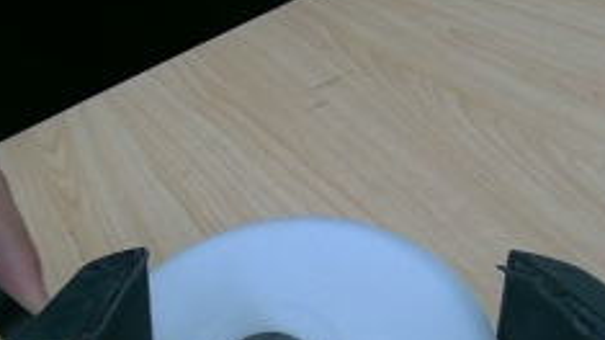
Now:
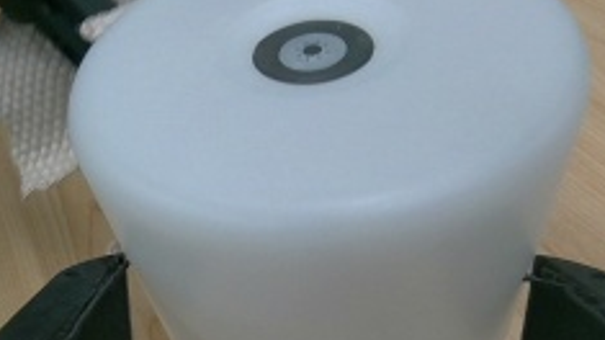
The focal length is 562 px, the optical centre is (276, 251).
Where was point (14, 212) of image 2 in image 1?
out of view
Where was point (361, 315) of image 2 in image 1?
out of view
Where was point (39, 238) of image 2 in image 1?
out of view
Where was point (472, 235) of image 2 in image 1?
out of view
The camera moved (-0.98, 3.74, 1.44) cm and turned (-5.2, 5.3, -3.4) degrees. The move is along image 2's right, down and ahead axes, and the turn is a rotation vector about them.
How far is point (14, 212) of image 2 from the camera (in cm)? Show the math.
Match in image 1: out of view, so can't triangulate
Depth: about 25.8 cm
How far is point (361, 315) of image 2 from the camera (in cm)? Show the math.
Match in image 1: out of view, so can't triangulate
Depth: about 7.0 cm
